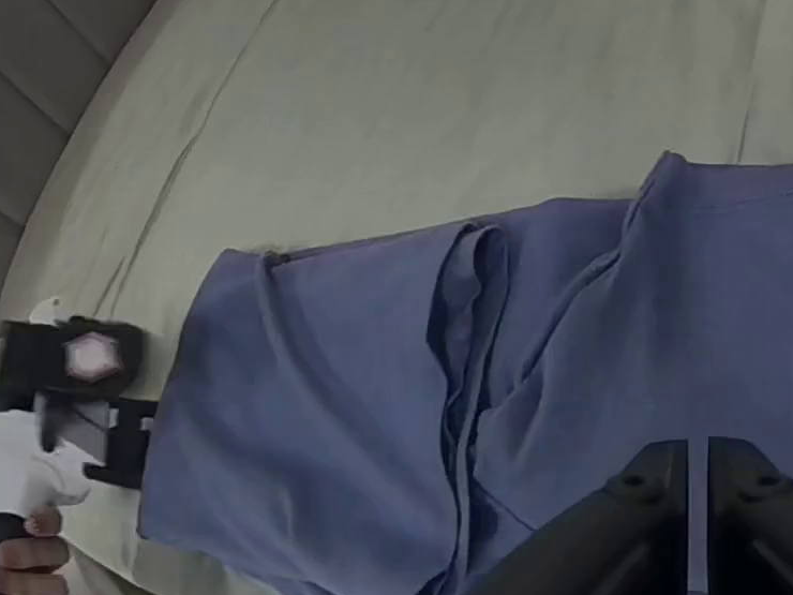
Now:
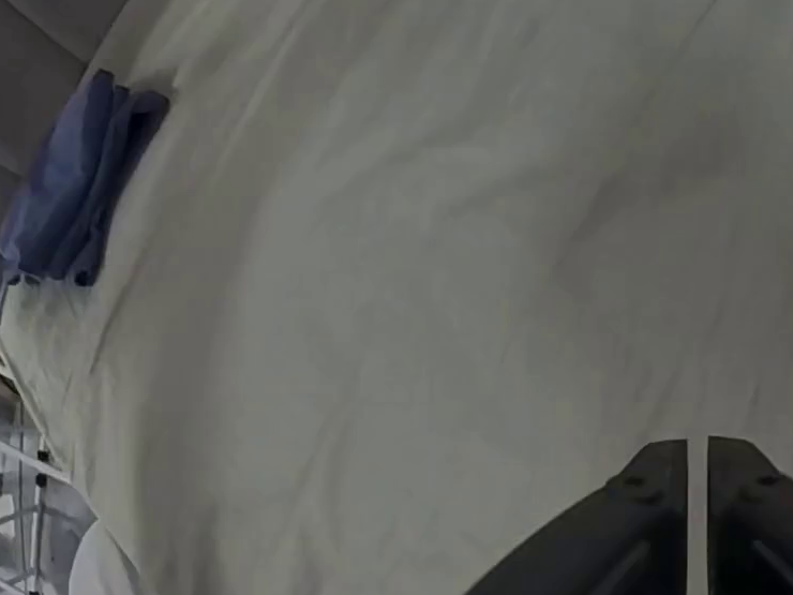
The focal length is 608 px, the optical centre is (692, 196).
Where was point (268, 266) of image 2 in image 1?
[169, 303]
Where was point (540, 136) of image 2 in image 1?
[314, 179]
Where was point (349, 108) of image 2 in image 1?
[215, 196]
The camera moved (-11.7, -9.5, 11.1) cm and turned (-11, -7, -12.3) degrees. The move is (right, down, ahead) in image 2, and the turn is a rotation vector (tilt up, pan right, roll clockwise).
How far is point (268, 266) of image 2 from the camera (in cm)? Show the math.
Same point in image 1: (169, 303)
Lens distortion: too large to triangulate
Estimated depth ≈ 23.6 cm
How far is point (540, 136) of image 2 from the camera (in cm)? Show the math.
Same point in image 1: (314, 179)
Lens distortion: too large to triangulate
Estimated depth ≈ 22.3 cm
